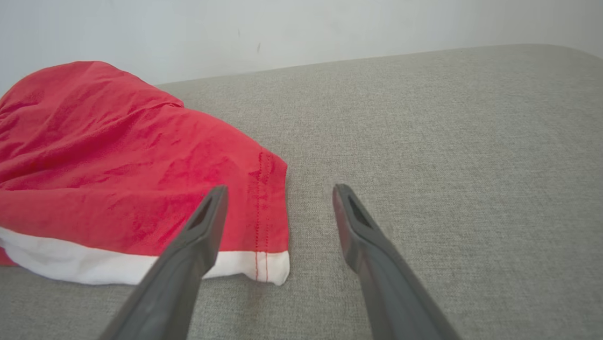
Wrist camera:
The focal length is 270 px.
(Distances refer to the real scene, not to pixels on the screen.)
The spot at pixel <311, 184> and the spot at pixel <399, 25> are 0.464 metres apart.
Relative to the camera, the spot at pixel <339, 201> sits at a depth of 0.103 metres.
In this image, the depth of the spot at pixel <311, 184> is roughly 0.188 metres.
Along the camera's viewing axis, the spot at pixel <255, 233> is 0.143 metres out.
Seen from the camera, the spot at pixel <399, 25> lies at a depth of 0.513 metres.
